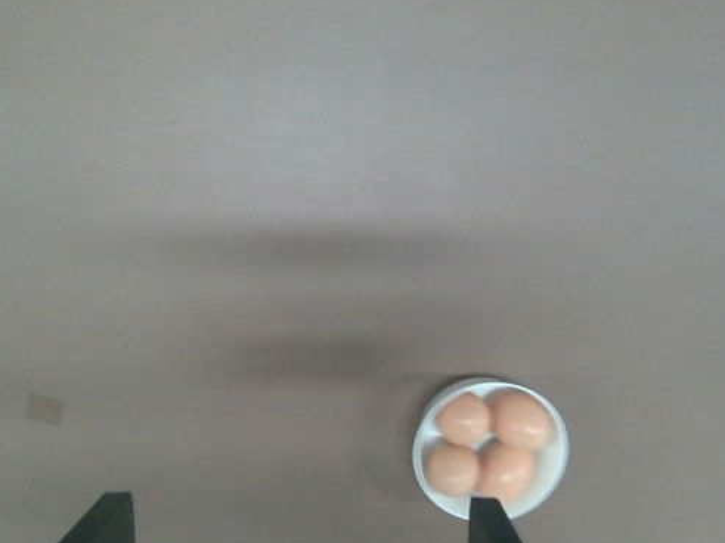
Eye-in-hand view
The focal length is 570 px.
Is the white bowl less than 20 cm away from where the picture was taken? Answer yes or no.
no

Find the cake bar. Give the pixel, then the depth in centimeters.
I can't find the cake bar in this picture.

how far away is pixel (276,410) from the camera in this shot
approximately 47.7 cm

